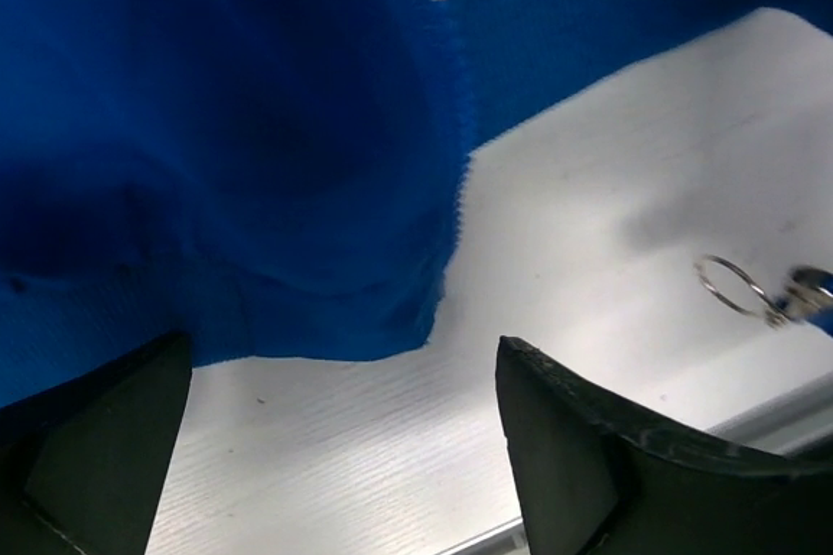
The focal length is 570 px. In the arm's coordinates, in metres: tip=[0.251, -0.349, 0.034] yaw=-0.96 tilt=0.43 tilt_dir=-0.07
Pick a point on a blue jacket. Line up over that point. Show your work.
Blue jacket: at (208, 135)
Going straight down, the gripper lands at: (334, 335)
Error right in the picture ~ -0.025 m
Error up in the picture ~ 0.062 m
Picture right, in the arm's axes = (cos(yaw), sin(yaw)) = (cos(-0.96), sin(-0.96)) = (0.574, -0.819)
Picture up, in the arm's axes = (-sin(yaw), cos(yaw)) = (0.819, 0.574)
Move = error right * picture right + error up * picture up = -0.025 * (0.574, -0.819) + 0.062 * (0.819, 0.574) = (0.036, 0.056) m
Goal = tip + move = (0.251, -0.349) + (0.036, 0.056) = (0.287, -0.293) m
Distance to move = sqrt(0.036**2 + 0.056**2) = 0.067 m
Lined up to begin with (within 0.02 m)? 0.067 >= 0.02, so no
